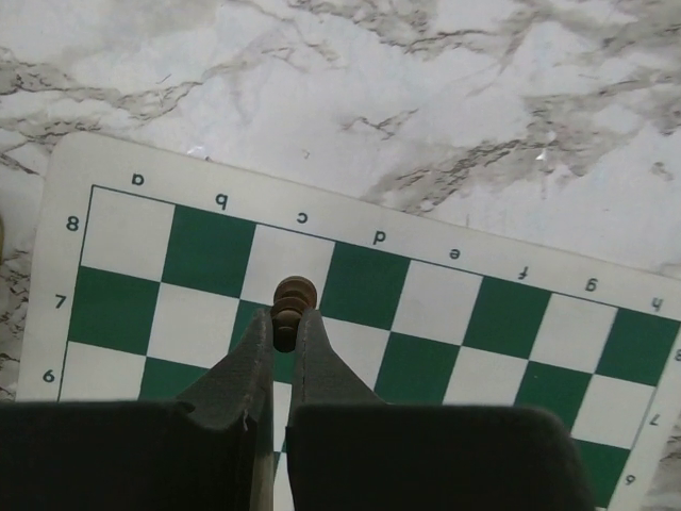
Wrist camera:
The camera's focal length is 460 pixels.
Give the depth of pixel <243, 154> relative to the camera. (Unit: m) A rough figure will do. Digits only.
0.20
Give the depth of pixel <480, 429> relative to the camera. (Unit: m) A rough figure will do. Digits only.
0.03
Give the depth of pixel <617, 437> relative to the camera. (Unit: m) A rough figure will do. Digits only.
0.25
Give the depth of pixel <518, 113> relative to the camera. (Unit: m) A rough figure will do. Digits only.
0.22
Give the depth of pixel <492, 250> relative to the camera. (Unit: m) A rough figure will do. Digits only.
0.23
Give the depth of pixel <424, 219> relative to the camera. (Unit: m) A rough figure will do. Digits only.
0.22
